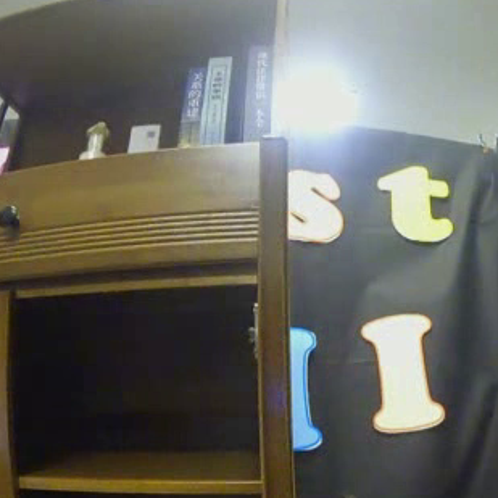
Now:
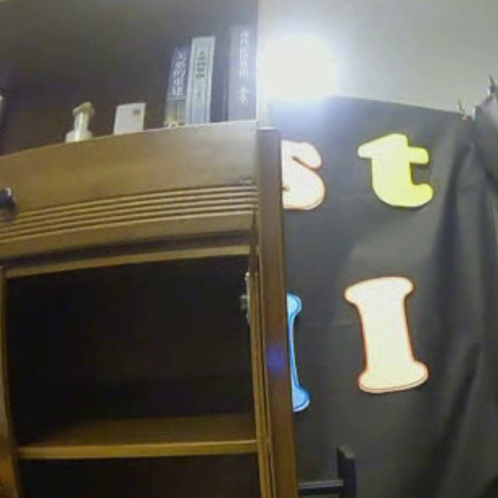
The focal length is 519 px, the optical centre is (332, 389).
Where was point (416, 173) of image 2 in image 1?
[436, 207]
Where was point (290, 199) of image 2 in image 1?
[306, 230]
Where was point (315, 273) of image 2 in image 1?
[331, 308]
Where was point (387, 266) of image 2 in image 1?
[405, 303]
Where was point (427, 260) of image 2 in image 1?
[447, 297]
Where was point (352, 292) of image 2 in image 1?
[368, 329]
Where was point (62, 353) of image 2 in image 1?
[68, 380]
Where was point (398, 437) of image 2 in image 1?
[412, 480]
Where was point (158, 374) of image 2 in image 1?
[166, 405]
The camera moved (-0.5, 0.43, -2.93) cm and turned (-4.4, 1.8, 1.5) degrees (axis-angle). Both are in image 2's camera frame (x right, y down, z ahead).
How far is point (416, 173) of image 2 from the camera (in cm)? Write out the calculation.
In image 1: (436, 207)
Lens distortion: too large to triangulate
Depth by eye ≈ 135.2 cm
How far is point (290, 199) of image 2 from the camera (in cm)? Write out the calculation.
In image 1: (306, 230)
Lens distortion: too large to triangulate
Depth by eye ≈ 128.1 cm
